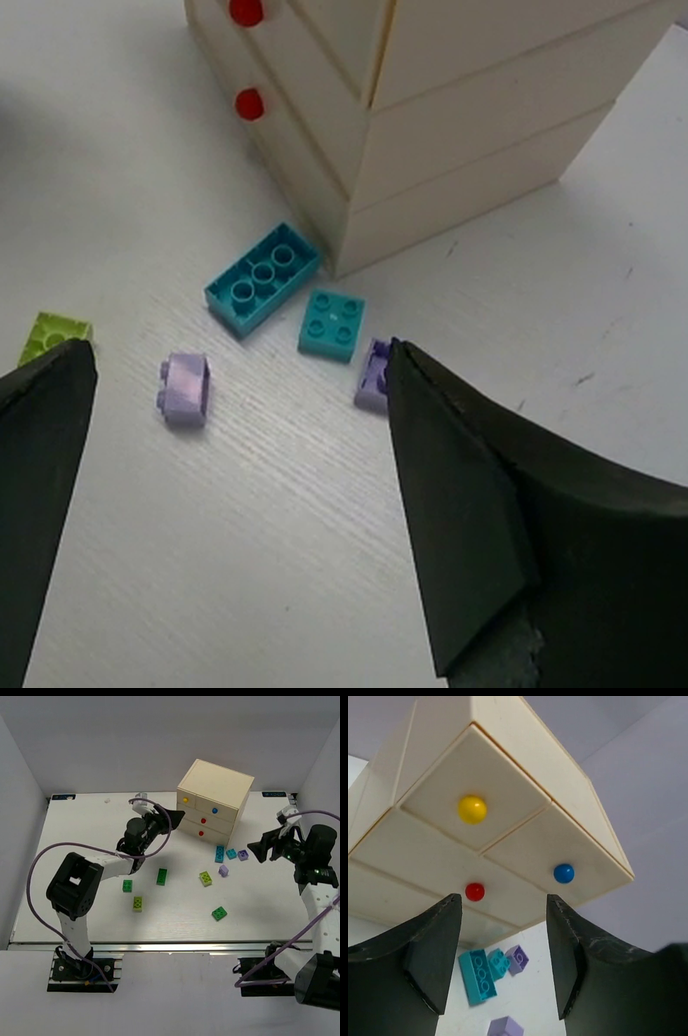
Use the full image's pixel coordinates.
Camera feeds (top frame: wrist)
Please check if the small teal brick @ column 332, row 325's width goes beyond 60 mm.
Nope.

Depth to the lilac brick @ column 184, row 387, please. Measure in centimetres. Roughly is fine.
36 cm.

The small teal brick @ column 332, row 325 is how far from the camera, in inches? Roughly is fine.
15 in.

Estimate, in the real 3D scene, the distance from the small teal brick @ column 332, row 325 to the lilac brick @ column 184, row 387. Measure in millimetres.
90 mm.

